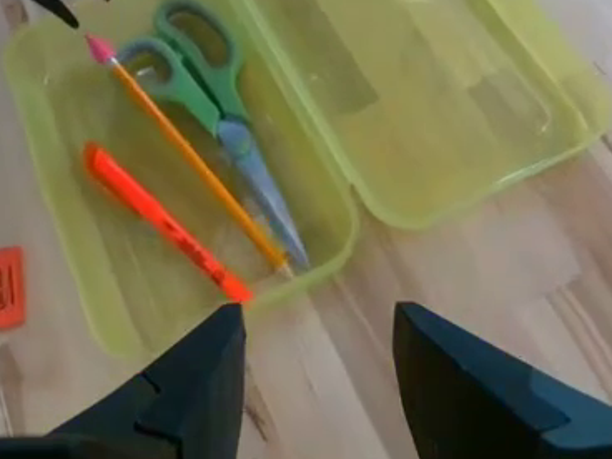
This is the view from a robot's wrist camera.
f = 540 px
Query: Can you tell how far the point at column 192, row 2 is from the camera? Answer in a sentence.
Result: Measured from the camera, the point at column 192, row 2 is 33.7 centimeters away.
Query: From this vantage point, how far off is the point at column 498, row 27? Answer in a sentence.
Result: The point at column 498, row 27 has a depth from the camera of 32.2 centimeters.
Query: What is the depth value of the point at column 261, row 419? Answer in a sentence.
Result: Measured from the camera, the point at column 261, row 419 is 27.0 centimeters away.
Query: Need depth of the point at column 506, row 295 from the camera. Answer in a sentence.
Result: The point at column 506, row 295 appears at a camera distance of 27.8 centimeters.
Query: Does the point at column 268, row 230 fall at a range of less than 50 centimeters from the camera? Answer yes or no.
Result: Yes
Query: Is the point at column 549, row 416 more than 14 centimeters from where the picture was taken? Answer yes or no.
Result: No
